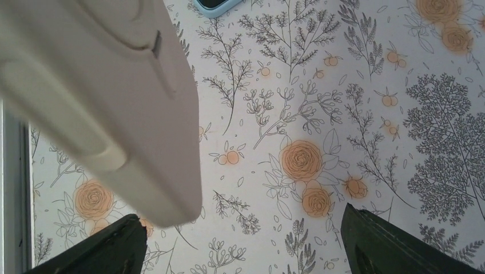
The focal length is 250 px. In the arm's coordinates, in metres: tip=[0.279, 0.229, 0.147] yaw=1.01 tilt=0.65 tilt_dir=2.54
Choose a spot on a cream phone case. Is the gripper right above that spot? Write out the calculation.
Cream phone case: at (96, 79)
Spot straight below the gripper: (246, 205)
Error right in the image ≈ -0.023 m
Error up in the image ≈ 0.031 m
Image right, in the arm's axes = (cos(yaw), sin(yaw)) = (cos(1.01), sin(1.01)) = (0.532, 0.847)
Image up, in the arm's axes = (-sin(yaw), cos(yaw)) = (-0.847, 0.532)
Move = error right * image right + error up * image up = -0.023 * (0.532, 0.847) + 0.031 * (-0.847, 0.532) = (-0.038, -0.003) m
Target = tip + move = (0.279, 0.229) + (-0.038, -0.003) = (0.241, 0.226) m
Distance to move = sqrt((-0.038)^2 + (-0.003)^2) = 0.038 m
Lined up (within 0.02 m)? 0.038 >= 0.02, so no
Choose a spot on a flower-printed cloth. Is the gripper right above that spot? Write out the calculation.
Flower-printed cloth: at (341, 82)
Spot straight below the gripper: (246, 205)
Error right in the image ≈ 0.096 m
Error up in the image ≈ 0.119 m
Image right, in the arm's axes = (cos(yaw), sin(yaw)) = (cos(1.01), sin(1.01)) = (0.532, 0.847)
Image up, in the arm's axes = (-sin(yaw), cos(yaw)) = (-0.847, 0.532)
Move = error right * image right + error up * image up = 0.096 * (0.532, 0.847) + 0.119 * (-0.847, 0.532) = (-0.050, 0.145) m
Target = tip + move = (0.279, 0.229) + (-0.050, 0.145) = (0.229, 0.374) m
Distance to move = sqrt((-0.050)^2 + 0.145^2) = 0.153 m
Lined up (within 0.02 m)? 0.153 >= 0.02, so no
